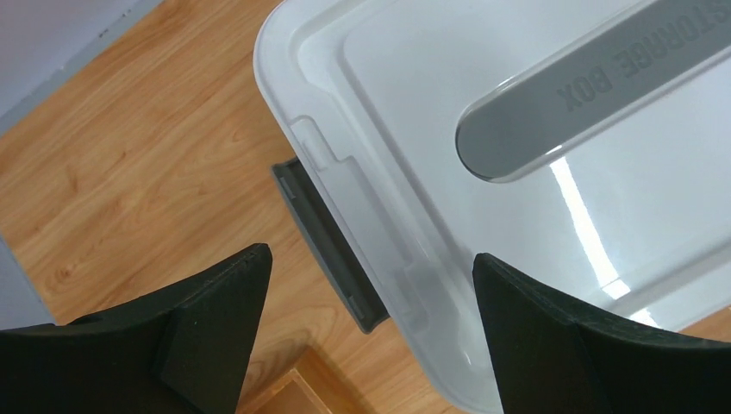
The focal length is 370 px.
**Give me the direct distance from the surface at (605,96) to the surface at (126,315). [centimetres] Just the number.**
18.3

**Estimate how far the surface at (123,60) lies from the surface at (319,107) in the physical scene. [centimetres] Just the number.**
29.6

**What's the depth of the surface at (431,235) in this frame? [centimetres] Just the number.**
16.6

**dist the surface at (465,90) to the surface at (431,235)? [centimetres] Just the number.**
6.5

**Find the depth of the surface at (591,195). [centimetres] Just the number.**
15.6

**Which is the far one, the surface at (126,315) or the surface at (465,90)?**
surface at (465,90)

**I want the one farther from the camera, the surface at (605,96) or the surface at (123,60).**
surface at (123,60)

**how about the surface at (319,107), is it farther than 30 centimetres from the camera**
No.

